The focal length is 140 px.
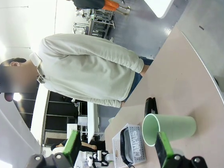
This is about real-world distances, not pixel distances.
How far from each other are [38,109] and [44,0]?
4164 millimetres

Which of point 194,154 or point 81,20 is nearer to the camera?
point 194,154

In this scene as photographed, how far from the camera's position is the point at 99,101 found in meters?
1.026

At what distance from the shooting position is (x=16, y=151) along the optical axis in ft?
8.421

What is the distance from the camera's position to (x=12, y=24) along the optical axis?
12.277ft

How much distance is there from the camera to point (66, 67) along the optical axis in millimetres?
797

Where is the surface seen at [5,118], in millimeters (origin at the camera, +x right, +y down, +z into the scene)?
(-2120, 666, 2233)

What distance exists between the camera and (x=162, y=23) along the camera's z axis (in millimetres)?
1975

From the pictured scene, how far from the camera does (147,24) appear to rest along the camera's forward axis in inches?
95.37

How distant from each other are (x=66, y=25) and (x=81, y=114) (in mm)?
3356

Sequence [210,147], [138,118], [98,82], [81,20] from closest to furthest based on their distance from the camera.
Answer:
[210,147] < [138,118] < [98,82] < [81,20]

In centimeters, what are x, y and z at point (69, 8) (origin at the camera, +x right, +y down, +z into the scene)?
(-137.7, -246.3, 407.9)

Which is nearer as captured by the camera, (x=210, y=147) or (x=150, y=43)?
(x=210, y=147)

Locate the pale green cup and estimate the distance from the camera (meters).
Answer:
[172, 128], 0.333 meters

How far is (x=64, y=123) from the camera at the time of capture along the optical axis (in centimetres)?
541.6

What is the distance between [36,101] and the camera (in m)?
5.375

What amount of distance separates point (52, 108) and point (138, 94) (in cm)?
550.0

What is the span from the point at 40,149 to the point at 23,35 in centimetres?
436.6
